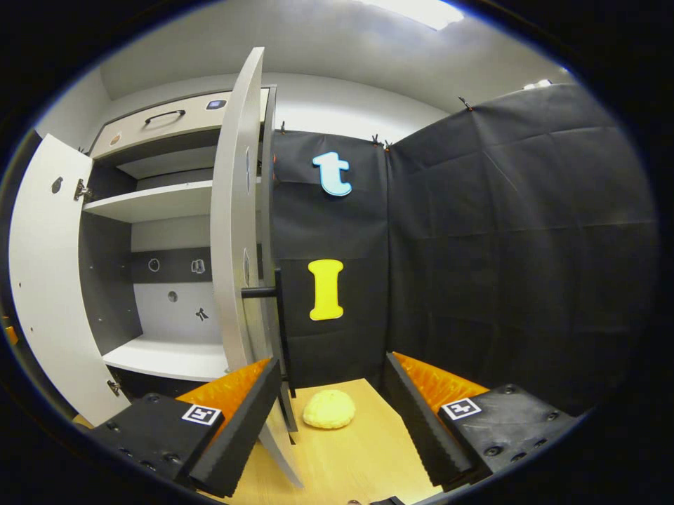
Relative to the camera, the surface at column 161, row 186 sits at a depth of 21.6 inches.
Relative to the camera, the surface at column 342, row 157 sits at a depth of 47.7 inches.
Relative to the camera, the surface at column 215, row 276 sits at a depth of 5.3 inches.
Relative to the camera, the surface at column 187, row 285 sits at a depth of 21.7 inches.
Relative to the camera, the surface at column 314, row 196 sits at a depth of 44.5 inches.
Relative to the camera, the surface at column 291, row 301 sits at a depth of 41.2 inches.
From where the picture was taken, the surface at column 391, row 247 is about 46.7 inches away.
